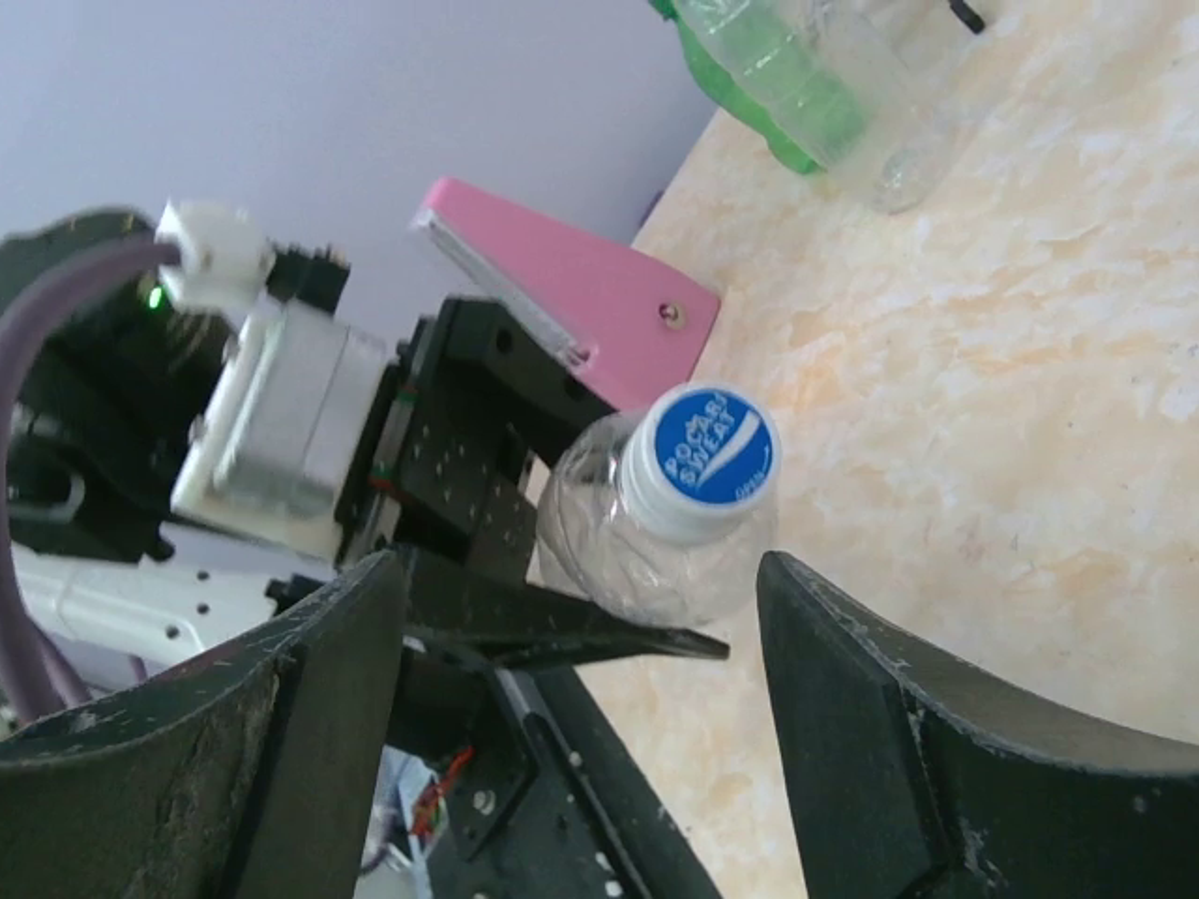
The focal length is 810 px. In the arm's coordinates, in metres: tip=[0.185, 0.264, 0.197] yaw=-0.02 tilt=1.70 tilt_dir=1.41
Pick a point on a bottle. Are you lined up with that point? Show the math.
Bottle: at (654, 510)
Going straight down, the gripper lands at: (1082, 869)
Error right in the picture ≈ 0.007 m, ignoring height (the point only appears left of the landing spot because of the viewpoint)
Error up in the picture ≈ 0.020 m
Picture right, in the arm's axes = (cos(yaw), sin(yaw)) = (cos(-0.02), sin(-0.02)) = (1.000, -0.020)
Picture up, in the arm's axes = (-sin(yaw), cos(yaw)) = (0.020, 1.000)
Move = error right × picture right + error up × picture up = 0.007 × (1.000, -0.020) + 0.020 × (0.020, 1.000) = (0.007, 0.020) m
Goal = tip + move = (0.185, 0.264) + (0.007, 0.020) = (0.192, 0.284) m
Length of the move = √(0.007² + 0.020²) = 0.021 m
Lined up (within 0.02 m)? 0.021 ≥ 0.02, so no
